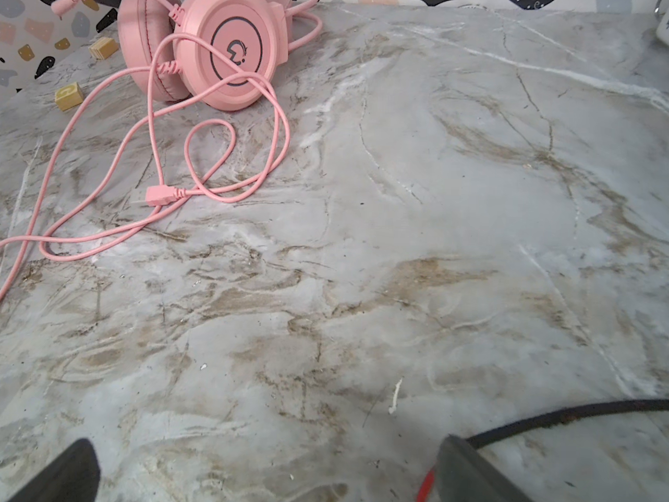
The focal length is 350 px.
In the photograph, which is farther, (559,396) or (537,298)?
(537,298)

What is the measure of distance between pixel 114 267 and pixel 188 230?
63 mm

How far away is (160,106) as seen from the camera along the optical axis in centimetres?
36.8

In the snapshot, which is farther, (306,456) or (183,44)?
(183,44)

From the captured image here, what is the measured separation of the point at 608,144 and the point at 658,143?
1.05 inches

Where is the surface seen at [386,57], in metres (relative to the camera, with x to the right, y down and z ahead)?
(0.049, -0.185, 0.377)

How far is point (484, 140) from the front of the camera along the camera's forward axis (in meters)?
0.295

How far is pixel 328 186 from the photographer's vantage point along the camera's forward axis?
0.280 metres

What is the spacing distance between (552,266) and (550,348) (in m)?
0.049

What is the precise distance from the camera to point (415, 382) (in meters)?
0.195

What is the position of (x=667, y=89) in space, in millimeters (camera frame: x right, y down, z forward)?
(236, -110, 309)

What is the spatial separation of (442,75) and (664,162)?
0.167 metres

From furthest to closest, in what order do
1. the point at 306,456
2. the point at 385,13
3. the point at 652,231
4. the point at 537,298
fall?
the point at 385,13 > the point at 652,231 > the point at 537,298 > the point at 306,456

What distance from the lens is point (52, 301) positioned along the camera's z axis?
233mm

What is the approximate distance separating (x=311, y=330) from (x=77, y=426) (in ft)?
0.495

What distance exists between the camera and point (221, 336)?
213 millimetres

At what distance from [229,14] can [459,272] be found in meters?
0.269

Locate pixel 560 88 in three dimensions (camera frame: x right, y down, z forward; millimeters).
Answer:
(174, -121, 321)

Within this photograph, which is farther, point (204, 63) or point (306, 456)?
point (204, 63)

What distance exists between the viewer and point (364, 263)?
238mm

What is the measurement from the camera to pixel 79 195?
30.0cm

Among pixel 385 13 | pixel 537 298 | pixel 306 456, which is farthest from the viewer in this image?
pixel 385 13

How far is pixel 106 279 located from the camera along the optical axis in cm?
24.2
